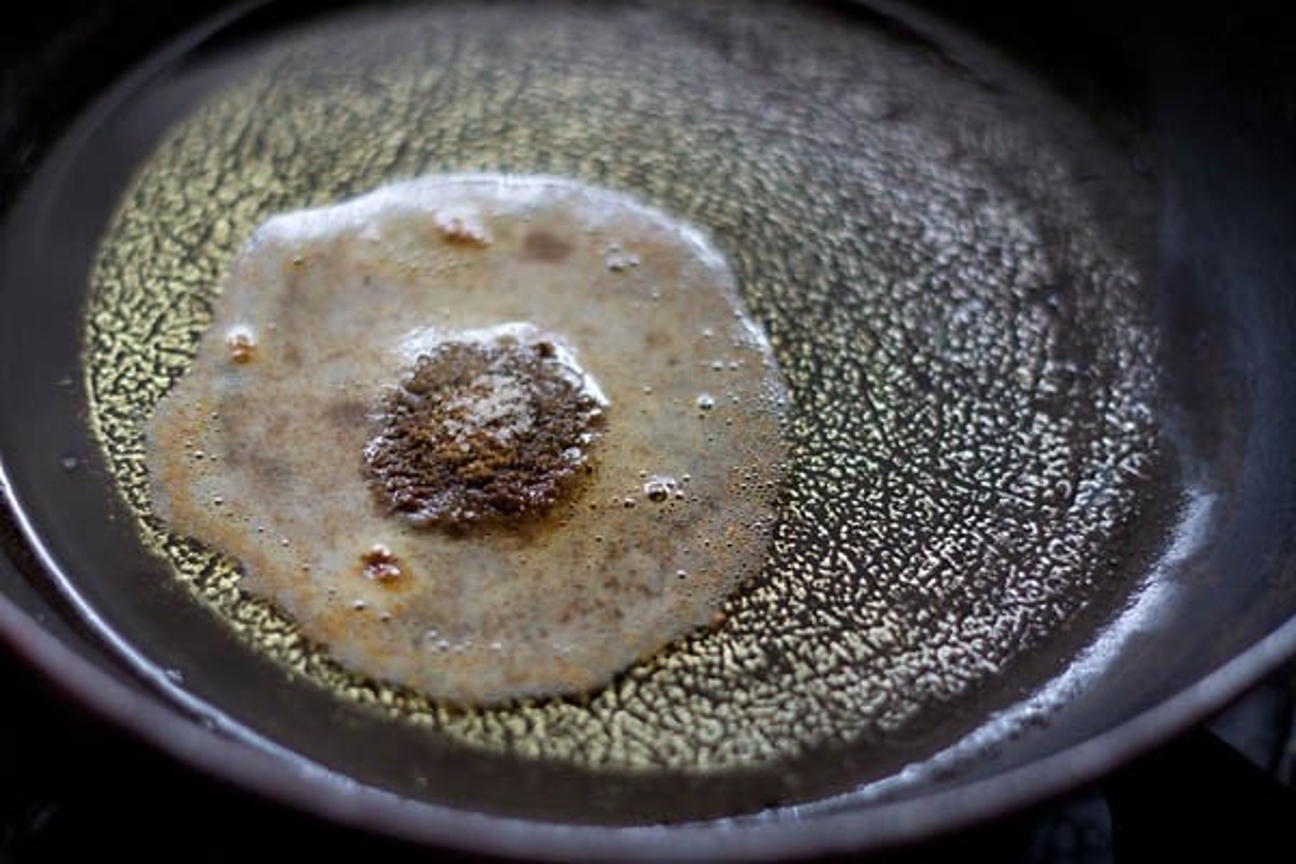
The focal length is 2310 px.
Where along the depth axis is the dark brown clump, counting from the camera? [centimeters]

Around 45.0 cm

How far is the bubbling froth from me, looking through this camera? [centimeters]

Around 45.0 cm

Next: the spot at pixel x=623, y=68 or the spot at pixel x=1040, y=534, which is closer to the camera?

The spot at pixel x=1040, y=534

